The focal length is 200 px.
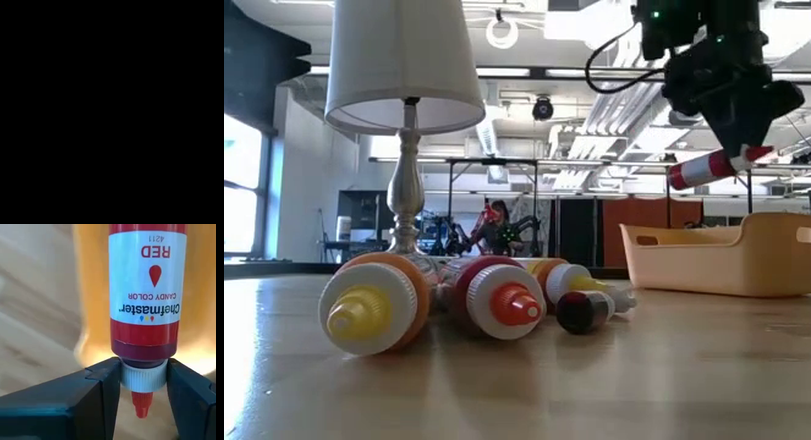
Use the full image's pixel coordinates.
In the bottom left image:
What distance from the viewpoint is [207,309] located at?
0.22 metres

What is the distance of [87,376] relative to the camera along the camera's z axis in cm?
7.5

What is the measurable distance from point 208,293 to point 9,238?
238 mm

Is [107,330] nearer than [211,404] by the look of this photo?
No

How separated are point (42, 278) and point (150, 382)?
8.02 inches

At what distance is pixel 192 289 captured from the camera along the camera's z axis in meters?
0.22

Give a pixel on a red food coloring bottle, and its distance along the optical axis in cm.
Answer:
[147, 290], 8.0 cm

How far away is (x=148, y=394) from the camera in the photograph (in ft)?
0.33

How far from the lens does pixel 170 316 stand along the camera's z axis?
0.08 metres

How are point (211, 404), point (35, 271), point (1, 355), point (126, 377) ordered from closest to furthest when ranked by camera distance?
point (211, 404), point (126, 377), point (35, 271), point (1, 355)

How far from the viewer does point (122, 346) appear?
0.301ft

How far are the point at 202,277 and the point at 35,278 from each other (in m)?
0.20

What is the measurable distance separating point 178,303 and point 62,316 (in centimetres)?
20.0

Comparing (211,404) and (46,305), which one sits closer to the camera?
(211,404)

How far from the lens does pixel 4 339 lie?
0.29 m

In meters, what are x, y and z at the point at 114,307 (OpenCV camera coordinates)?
(0.003, -0.011, 0.091)

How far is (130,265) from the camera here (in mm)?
80

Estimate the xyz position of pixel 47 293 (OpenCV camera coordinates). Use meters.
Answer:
(-0.076, -0.048, 0.254)
